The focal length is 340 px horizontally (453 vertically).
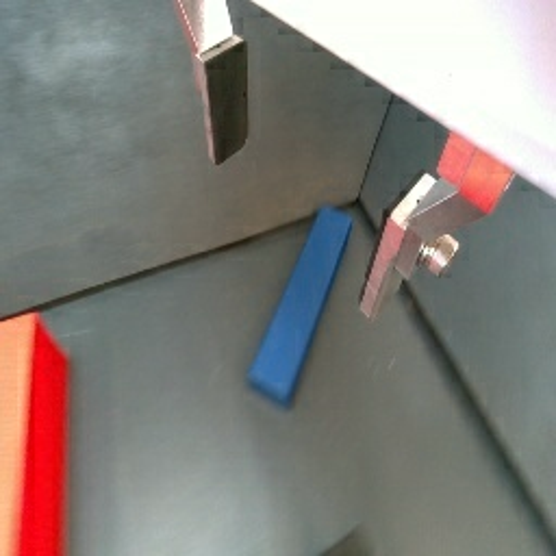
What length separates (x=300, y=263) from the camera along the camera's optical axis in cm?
29.4

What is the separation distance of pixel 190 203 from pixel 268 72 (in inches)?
4.51

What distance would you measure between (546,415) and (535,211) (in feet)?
0.354

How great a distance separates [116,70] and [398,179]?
26.1 cm

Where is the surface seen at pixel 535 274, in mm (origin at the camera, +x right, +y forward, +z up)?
(187, 238, 3)

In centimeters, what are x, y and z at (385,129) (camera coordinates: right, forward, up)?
(11.6, 34.5, 11.6)

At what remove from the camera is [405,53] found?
0.068 metres

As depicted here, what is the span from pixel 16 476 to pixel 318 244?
24.1 cm

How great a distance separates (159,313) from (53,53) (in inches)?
6.97

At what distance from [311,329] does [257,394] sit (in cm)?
5.6

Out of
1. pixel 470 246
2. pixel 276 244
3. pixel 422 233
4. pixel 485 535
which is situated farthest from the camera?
pixel 276 244

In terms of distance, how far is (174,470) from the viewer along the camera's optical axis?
233mm

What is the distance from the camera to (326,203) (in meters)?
0.342

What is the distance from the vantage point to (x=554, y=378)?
0.221m

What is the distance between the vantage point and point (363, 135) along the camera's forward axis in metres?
0.343

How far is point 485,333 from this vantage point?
0.251 metres

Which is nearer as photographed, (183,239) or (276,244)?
(183,239)

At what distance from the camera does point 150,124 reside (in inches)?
11.49

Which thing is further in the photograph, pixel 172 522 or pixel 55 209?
pixel 55 209

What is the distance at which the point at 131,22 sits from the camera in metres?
0.279

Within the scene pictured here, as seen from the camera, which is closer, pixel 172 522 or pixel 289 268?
pixel 172 522

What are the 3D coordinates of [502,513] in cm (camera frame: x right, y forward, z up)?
(15.2, 22.2, -11.5)

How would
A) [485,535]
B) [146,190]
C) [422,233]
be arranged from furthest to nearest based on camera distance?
[146,190] > [485,535] > [422,233]
